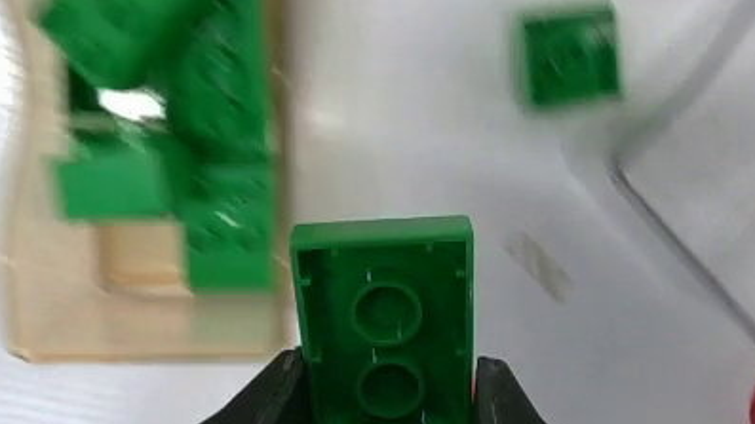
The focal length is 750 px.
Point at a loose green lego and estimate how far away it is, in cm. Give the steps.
Pixel: (569, 54)
Endpoints: (558, 8), (573, 106)
Size in pixels = sqrt((573 - 558)^2 + (106 - 8)^2) = 99 px
Actual size: about 3.2 cm
Distance from the camera = focal length * actual size / size in pixels = 750 * 3.2 / 99 = 24.2 cm
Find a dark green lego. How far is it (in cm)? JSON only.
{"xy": [383, 345], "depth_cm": 13.5}
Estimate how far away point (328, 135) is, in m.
0.269
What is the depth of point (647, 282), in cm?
28.9
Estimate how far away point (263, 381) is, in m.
0.127
